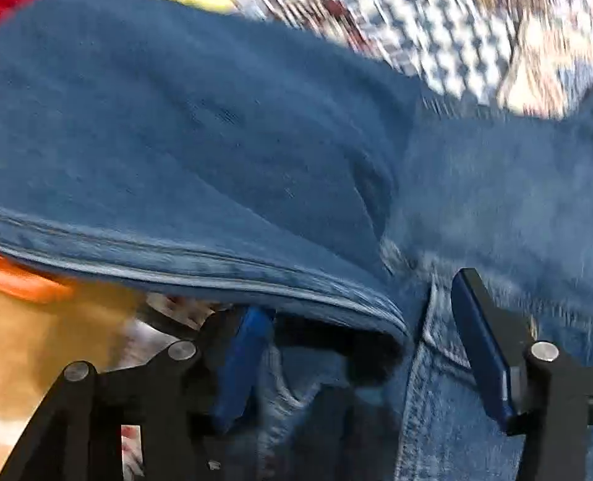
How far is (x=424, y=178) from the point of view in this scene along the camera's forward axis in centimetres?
20.9

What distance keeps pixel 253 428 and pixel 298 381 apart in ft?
0.109

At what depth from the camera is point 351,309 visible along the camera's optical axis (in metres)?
0.114

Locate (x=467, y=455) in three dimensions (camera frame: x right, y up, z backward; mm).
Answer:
(79, -114, -157)

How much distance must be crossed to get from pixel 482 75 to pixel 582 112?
0.092m

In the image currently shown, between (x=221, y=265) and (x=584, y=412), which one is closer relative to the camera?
(x=584, y=412)

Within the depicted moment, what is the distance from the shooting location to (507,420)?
6.1 centimetres

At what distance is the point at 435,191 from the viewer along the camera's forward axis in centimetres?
20.7

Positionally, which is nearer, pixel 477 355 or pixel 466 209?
pixel 477 355

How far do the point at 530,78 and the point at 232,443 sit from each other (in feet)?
1.142

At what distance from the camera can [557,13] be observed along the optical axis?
36.9cm

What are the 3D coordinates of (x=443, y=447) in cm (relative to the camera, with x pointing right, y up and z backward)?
(6.7, -10.7, -16.0)

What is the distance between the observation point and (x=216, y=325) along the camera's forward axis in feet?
0.300

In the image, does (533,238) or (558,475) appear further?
(533,238)

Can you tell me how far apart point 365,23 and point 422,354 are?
0.699ft

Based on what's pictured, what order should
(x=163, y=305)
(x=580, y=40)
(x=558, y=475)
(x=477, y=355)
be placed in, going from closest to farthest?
1. (x=558, y=475)
2. (x=477, y=355)
3. (x=163, y=305)
4. (x=580, y=40)

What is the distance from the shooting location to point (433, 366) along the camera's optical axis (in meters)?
0.179

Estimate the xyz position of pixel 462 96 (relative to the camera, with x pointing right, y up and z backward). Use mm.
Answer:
(128, 112, -260)

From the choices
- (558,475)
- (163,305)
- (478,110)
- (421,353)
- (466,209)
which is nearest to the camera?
(558,475)

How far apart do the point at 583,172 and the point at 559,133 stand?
0.037m

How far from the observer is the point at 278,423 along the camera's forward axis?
0.168 m

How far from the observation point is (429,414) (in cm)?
17.0

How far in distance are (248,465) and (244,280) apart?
117 millimetres
